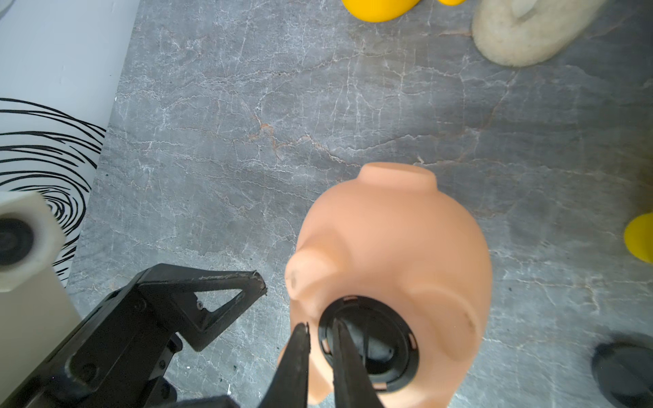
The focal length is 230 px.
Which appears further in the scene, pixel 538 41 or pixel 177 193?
pixel 177 193

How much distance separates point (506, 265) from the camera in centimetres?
15.8

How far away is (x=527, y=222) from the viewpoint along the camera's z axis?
155mm

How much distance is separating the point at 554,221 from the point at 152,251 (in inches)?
15.51

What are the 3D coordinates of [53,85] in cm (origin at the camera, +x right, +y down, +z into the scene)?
(-37.4, -15.5, 32.1)

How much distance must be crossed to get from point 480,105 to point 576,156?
0.07 metres

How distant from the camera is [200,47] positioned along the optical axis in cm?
26.9

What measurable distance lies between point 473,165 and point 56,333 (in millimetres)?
270

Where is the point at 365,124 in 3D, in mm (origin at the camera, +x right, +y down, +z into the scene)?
(40, -63, 196)

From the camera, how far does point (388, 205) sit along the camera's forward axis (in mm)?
100

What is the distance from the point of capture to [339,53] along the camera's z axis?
0.676ft

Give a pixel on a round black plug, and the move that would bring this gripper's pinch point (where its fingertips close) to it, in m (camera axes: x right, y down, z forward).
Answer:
(374, 345), offset (0.024, 0.008, 0.005)

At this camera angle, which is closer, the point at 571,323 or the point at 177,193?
the point at 571,323

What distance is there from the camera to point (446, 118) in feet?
0.57

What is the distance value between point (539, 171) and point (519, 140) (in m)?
0.02

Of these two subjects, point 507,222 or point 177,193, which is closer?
point 507,222

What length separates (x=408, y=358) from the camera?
0.307ft

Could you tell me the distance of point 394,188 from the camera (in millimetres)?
107
